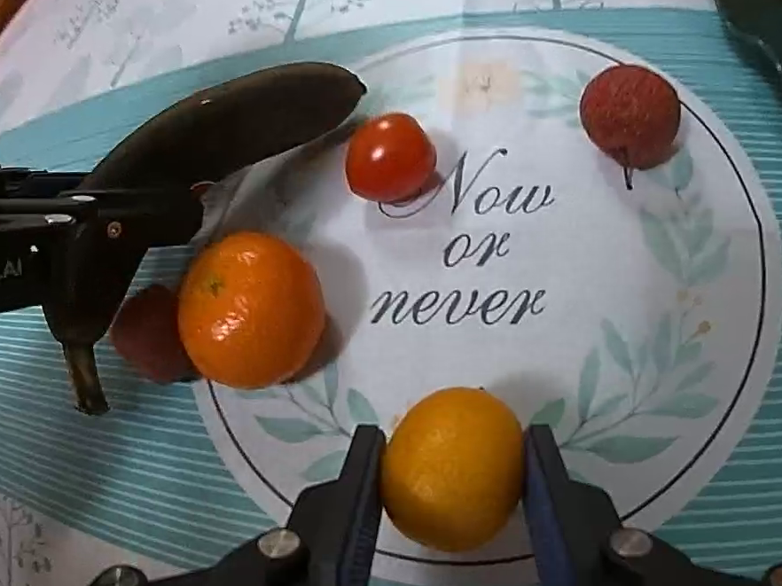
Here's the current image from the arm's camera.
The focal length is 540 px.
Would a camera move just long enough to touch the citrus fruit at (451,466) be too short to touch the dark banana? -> Yes
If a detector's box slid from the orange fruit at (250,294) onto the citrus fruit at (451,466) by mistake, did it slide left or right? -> Right
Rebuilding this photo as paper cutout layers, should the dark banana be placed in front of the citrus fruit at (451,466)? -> No
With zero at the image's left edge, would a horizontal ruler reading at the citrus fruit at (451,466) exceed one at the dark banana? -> Yes
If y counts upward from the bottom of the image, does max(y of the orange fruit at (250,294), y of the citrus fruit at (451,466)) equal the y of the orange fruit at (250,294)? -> Yes
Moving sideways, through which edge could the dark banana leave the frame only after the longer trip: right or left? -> Right
